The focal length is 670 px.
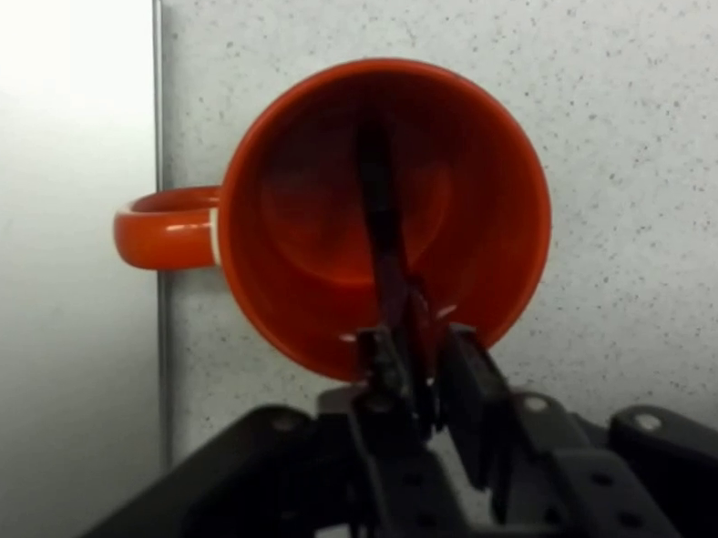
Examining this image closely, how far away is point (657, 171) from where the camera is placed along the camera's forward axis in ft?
0.891

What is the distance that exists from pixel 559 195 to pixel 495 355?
69mm

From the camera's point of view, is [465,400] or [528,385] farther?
[528,385]

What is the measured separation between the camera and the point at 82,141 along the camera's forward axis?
0.763 ft

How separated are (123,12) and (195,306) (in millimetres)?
113

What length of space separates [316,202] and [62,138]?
3.74 inches

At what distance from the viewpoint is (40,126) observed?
230 mm

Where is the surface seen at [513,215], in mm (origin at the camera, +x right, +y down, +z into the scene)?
(42, -15, 189)

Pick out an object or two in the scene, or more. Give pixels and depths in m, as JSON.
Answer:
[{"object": "pen", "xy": [380, 198], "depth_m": 0.212}]

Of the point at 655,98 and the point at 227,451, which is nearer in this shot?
the point at 227,451

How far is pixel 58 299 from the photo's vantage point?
24.4 centimetres

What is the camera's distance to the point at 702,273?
282mm

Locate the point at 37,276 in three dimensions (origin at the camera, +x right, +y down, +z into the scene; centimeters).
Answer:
(-12.1, 0.3, 24.1)

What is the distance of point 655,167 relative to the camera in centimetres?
27.1

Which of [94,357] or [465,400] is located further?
[94,357]

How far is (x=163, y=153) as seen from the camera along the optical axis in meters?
0.254

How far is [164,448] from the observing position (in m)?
0.266

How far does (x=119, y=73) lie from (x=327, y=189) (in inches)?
3.34
